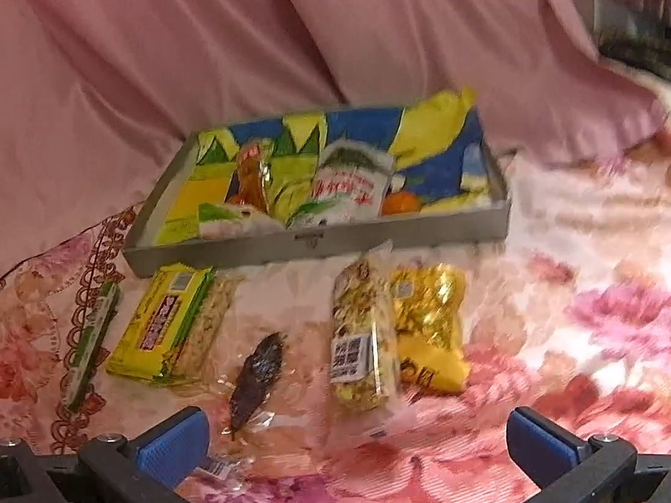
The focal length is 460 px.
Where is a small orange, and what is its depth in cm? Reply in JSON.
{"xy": [402, 202], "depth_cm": 39.4}
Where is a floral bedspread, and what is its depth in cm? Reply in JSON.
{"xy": [662, 296], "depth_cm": 31.2}
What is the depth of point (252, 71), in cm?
54.8
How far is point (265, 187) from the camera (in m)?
0.410
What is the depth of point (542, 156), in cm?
46.6
